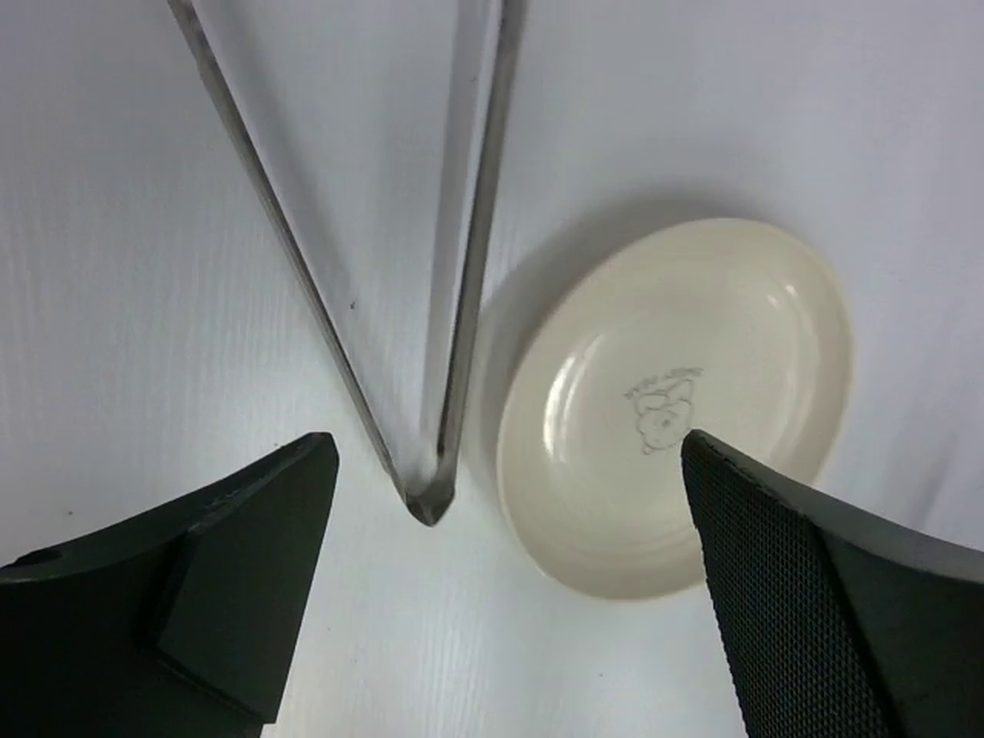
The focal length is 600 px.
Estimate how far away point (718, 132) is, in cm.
26.6
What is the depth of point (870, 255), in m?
0.323
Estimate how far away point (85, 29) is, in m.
0.181
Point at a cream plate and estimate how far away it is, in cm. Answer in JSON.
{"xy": [712, 326], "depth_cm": 29.6}
